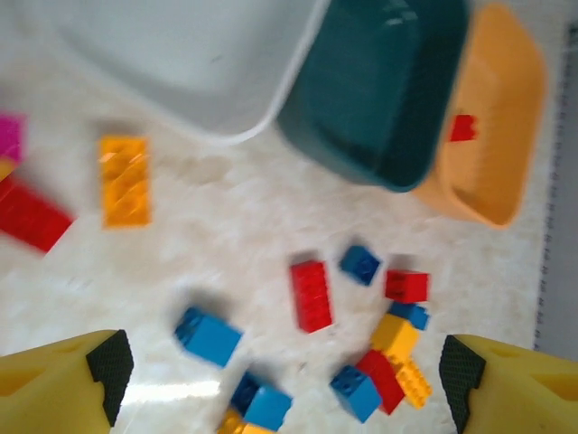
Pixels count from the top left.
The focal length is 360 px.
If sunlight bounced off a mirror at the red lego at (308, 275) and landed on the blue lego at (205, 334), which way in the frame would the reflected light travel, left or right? left
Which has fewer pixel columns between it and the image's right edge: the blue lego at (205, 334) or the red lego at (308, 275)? the red lego
